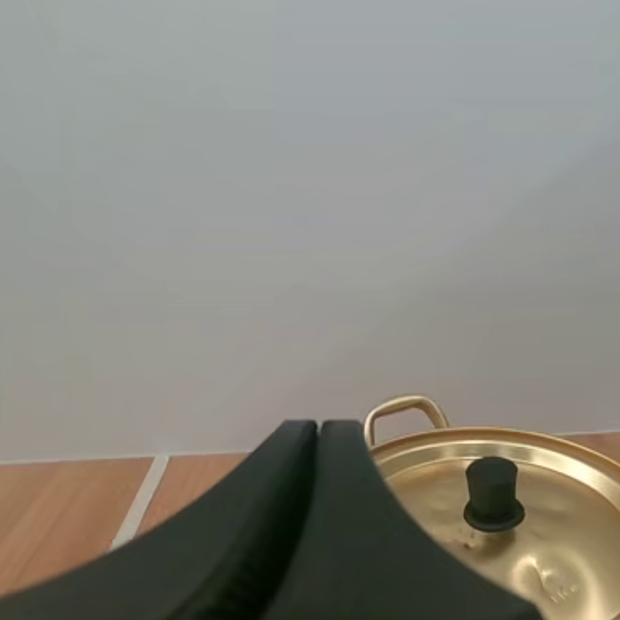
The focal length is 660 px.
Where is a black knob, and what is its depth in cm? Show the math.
Pixel: (494, 511)
Opposite edges: (493, 457), (493, 531)
Apparent span = 531 − 457 = 74 px
True span ≈ 3.2 cm
Depth = focal length × true span ÷ apparent span = 660 × 3.2 ÷ 74 = 28.5 cm
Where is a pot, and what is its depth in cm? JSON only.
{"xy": [551, 520], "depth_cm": 29.8}
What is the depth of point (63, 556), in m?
0.395
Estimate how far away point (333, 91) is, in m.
0.423
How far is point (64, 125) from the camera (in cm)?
42.0
